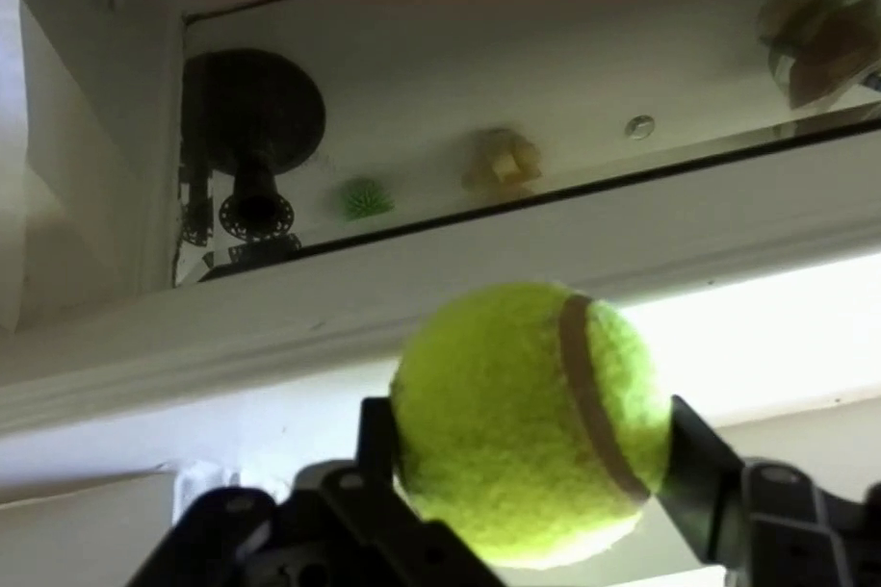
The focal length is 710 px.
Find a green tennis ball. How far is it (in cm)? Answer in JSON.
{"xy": [530, 401], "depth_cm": 13.5}
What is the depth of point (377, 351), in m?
0.194
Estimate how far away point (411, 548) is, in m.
0.096
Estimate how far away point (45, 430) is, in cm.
20.1
